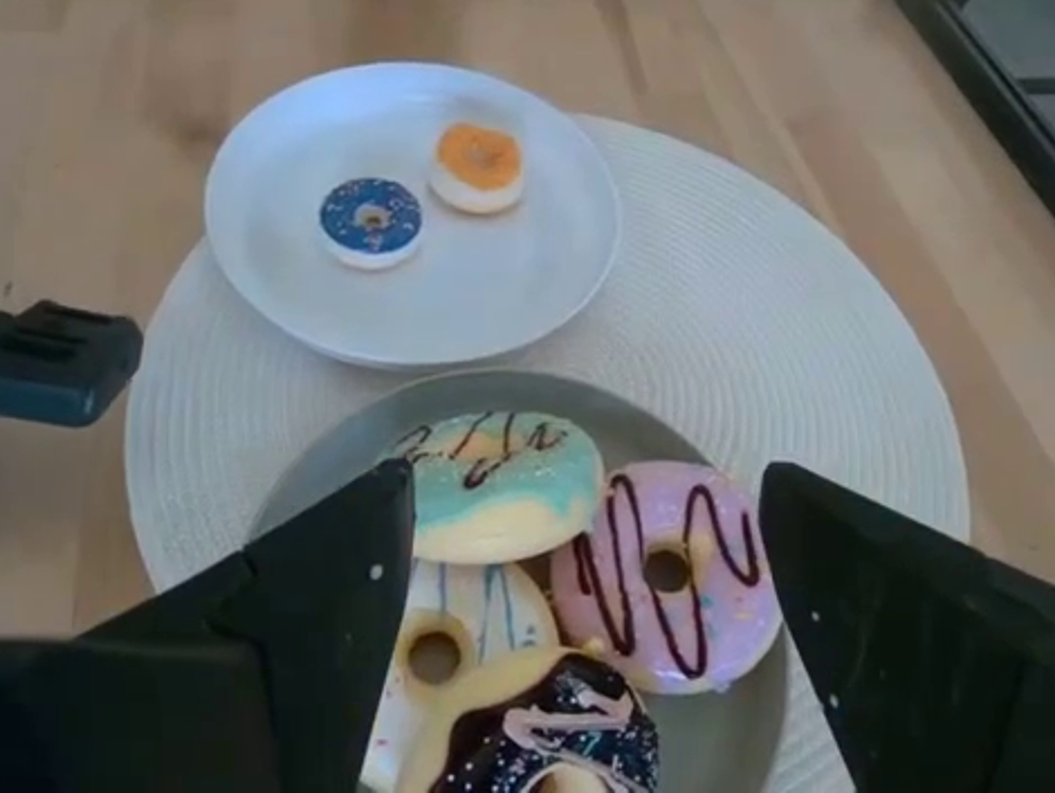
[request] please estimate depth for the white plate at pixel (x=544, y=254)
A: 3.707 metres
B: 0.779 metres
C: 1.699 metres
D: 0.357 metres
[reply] D
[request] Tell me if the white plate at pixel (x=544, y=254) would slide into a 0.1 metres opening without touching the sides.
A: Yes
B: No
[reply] B
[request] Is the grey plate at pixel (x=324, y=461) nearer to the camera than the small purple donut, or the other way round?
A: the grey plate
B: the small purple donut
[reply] A
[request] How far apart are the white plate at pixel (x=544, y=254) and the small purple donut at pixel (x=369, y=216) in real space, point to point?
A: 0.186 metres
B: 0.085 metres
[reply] B
